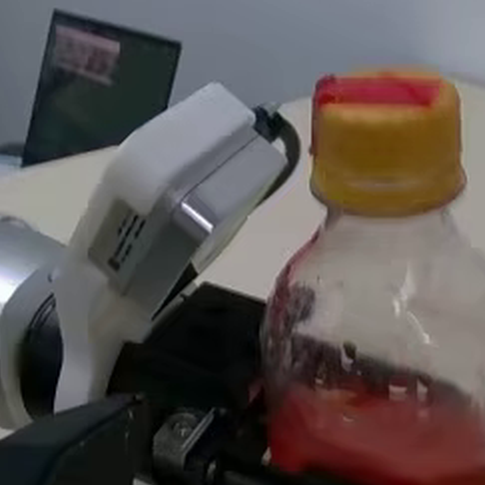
Measured across, the yellowish cap comes to 3.0 centimetres.
